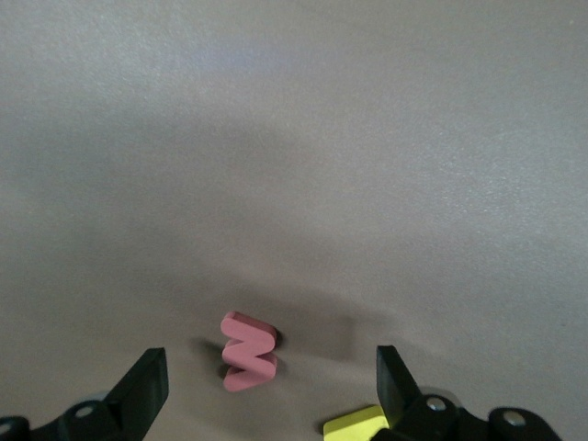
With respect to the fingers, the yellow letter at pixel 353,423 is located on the right.
